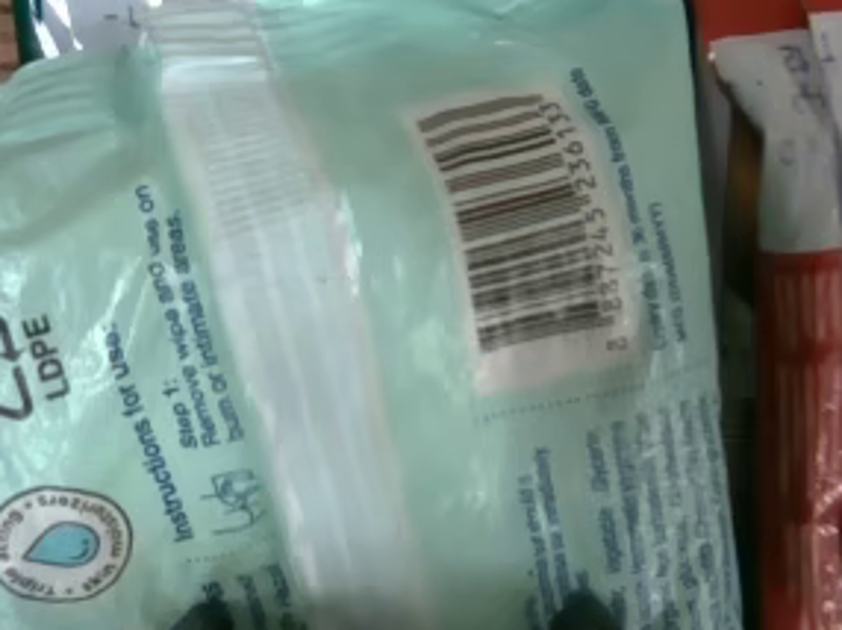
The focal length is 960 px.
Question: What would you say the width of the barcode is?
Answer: About 14 mm, judging by the image.

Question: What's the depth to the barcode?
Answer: Approximately 86 mm.

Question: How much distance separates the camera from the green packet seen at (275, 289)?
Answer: Approximately 82 mm.

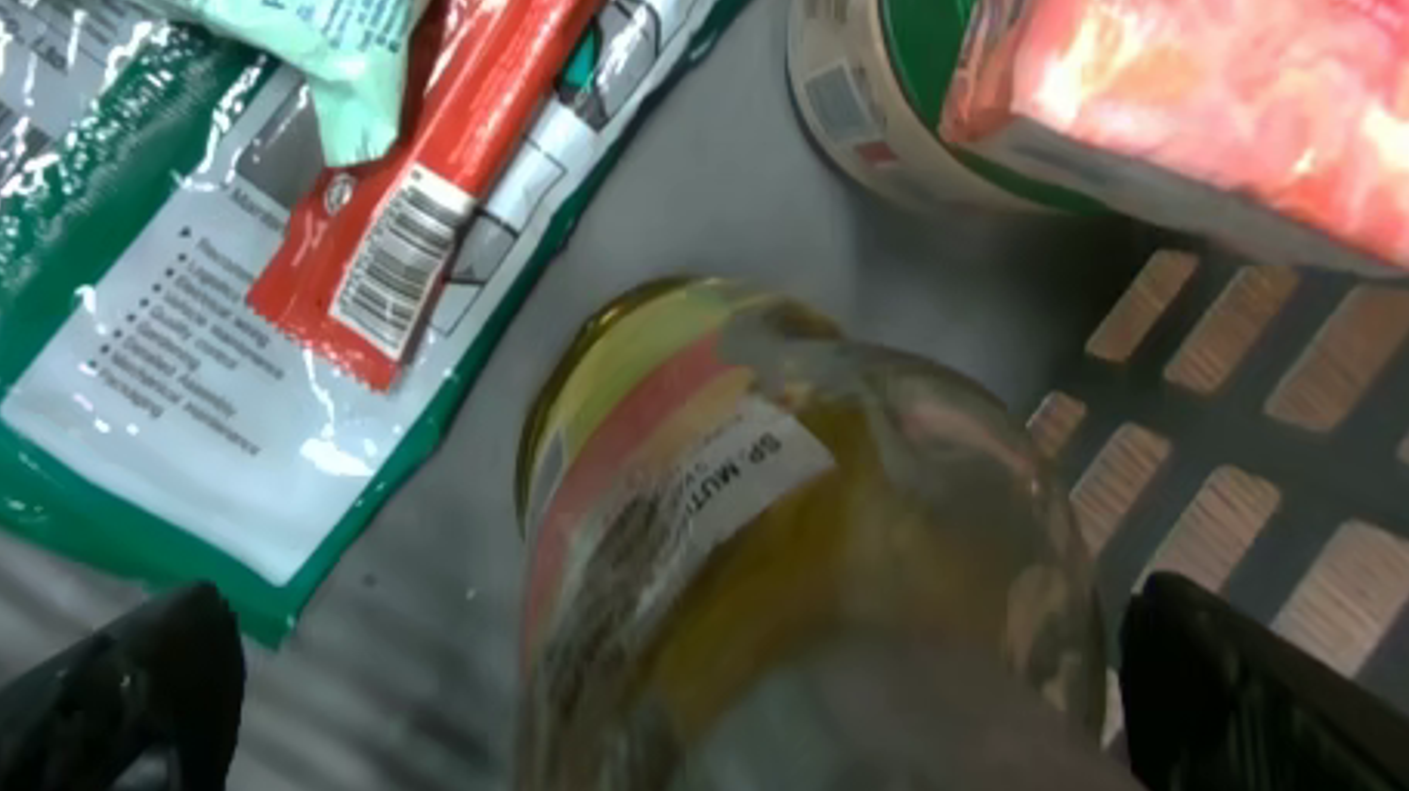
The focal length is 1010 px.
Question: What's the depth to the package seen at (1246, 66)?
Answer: Approximately 100 mm.

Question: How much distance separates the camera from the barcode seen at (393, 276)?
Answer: Approximately 178 mm.

